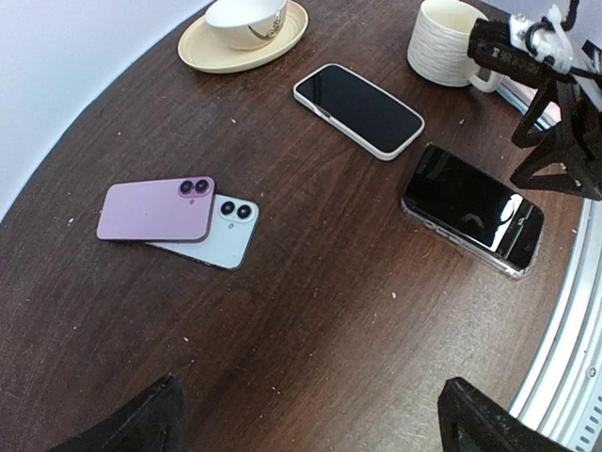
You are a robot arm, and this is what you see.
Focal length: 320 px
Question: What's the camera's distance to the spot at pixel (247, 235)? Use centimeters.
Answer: Close to 29.6 centimeters.

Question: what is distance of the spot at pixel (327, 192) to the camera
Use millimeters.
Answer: 312 millimeters.

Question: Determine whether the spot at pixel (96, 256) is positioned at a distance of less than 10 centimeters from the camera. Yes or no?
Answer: no

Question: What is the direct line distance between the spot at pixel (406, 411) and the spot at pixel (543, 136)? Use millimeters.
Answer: 265 millimeters

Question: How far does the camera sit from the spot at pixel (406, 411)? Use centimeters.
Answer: Roughly 23.3 centimeters from the viewpoint.

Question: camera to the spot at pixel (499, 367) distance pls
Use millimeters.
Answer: It's about 235 millimeters away.

